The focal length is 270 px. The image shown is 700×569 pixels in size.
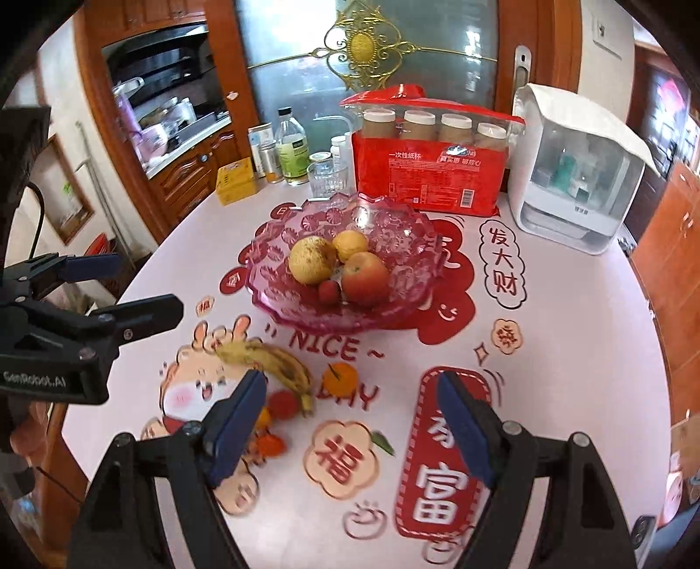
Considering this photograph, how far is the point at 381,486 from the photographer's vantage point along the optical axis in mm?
227

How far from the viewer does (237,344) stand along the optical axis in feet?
1.018

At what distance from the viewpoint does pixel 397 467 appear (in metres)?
0.238

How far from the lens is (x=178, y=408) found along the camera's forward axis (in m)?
0.289

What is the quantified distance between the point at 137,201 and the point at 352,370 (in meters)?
1.309

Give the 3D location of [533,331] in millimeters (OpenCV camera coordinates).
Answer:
(259, 42, 314)

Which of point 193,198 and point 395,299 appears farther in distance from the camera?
point 193,198

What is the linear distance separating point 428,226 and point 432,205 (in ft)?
0.454

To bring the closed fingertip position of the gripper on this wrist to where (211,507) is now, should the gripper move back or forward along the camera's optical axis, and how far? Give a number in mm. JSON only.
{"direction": "back", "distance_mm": 85}

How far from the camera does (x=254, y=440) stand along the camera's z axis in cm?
26.5

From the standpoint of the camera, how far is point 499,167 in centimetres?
37.5

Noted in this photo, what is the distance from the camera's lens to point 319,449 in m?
0.257

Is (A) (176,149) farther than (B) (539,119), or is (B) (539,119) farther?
(A) (176,149)

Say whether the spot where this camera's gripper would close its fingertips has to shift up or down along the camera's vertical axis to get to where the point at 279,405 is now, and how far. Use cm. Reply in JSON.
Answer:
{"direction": "down", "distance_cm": 7.7}

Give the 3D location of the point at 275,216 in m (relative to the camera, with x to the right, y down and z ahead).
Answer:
(-0.157, -0.176, 0.521)

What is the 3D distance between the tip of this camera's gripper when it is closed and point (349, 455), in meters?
0.176

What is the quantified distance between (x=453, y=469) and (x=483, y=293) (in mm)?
246

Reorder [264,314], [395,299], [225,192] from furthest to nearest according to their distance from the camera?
[225,192] > [264,314] > [395,299]

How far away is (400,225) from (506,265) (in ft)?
0.631

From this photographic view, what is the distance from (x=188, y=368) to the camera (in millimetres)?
326

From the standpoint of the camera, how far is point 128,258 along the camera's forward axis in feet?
3.554

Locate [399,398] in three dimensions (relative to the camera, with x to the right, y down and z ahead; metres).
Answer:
(0.055, 0.110, 0.285)

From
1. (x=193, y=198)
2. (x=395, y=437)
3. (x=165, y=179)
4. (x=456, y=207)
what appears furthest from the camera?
(x=193, y=198)

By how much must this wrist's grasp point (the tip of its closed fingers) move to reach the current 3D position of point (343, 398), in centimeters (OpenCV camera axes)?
(-1.0, 7.5, 16.2)

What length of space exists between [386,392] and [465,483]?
0.469ft

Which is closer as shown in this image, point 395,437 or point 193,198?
point 395,437

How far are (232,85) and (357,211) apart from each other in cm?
52.0
